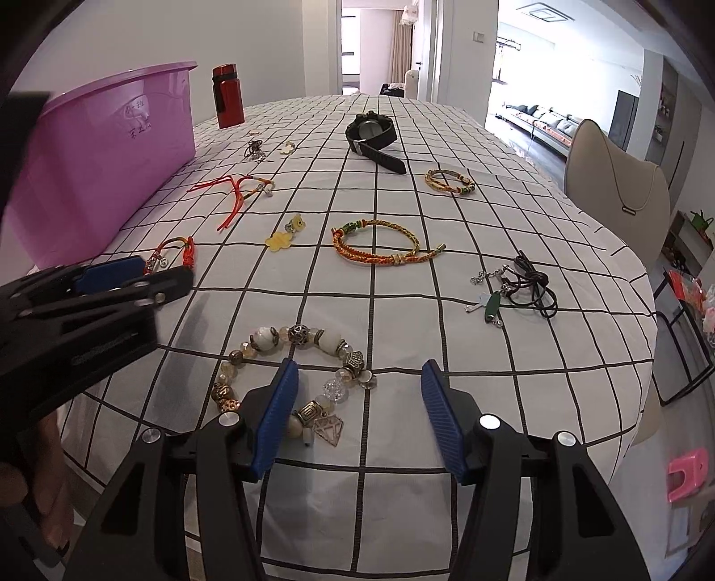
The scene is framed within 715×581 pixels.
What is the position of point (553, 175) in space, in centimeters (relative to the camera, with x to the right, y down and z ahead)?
(256.8, -170.8, 265.8)

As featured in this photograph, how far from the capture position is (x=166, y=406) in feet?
0.357

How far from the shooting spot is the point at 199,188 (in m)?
0.274

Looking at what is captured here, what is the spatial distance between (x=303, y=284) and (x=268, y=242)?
0.054 metres

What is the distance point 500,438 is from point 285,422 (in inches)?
2.74

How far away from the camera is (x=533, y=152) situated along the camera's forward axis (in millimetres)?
3275

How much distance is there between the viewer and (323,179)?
267 mm

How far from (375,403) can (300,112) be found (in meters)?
0.748

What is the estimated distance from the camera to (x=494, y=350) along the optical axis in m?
0.134

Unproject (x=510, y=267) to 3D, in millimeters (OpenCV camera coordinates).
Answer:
(110, -27, 177)

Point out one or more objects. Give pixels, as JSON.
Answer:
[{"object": "beaded bracelet", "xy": [328, 342]}]

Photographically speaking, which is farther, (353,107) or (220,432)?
(353,107)

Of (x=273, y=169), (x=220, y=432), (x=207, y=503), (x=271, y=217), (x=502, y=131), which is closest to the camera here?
(x=207, y=503)

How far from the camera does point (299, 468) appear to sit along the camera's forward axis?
0.316 ft

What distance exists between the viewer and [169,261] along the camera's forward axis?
182mm

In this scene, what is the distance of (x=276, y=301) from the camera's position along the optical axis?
0.510ft

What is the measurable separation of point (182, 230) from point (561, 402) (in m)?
0.316

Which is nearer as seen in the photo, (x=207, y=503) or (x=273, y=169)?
(x=207, y=503)
